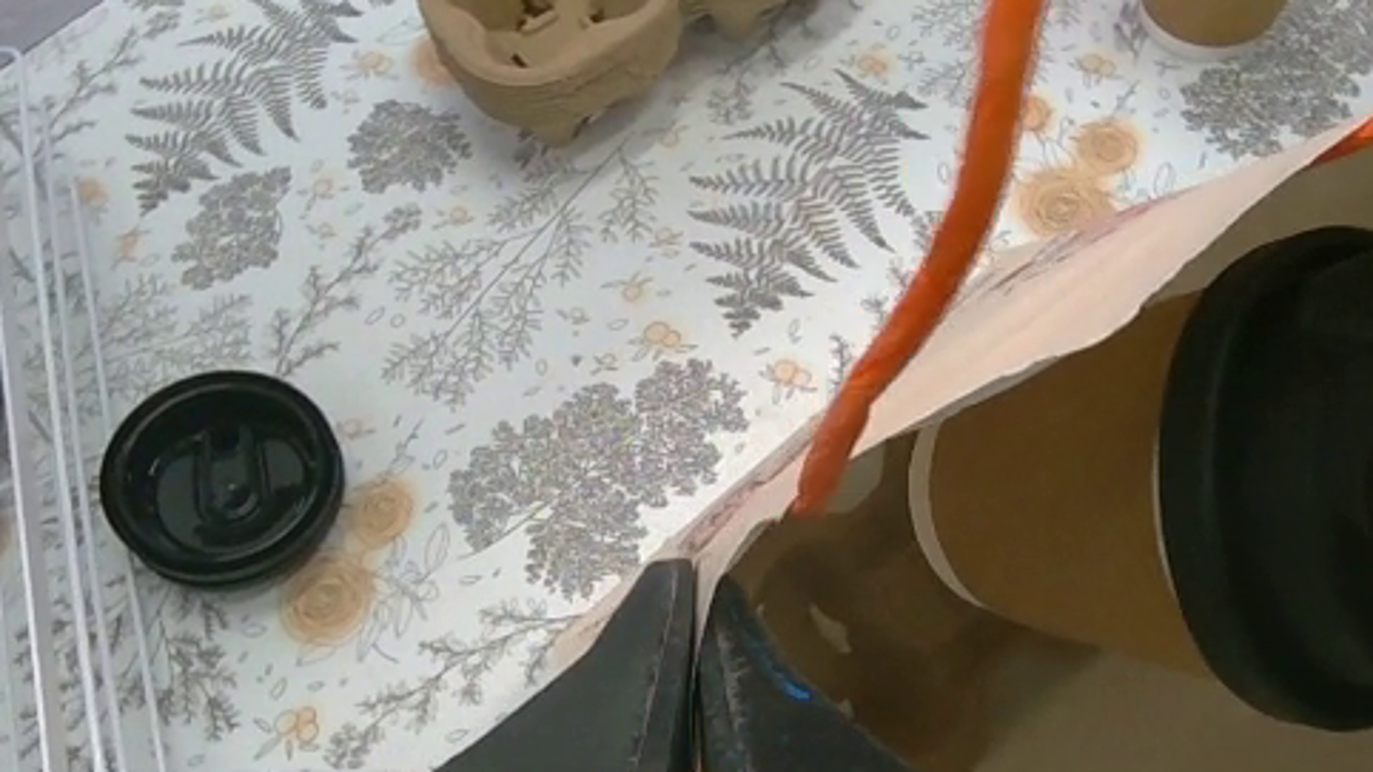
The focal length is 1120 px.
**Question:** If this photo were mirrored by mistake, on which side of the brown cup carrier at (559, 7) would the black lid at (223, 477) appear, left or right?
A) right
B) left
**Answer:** A

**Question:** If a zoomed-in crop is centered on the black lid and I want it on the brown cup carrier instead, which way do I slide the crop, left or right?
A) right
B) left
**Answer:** A

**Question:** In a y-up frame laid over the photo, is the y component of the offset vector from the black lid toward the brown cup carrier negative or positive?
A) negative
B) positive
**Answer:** B

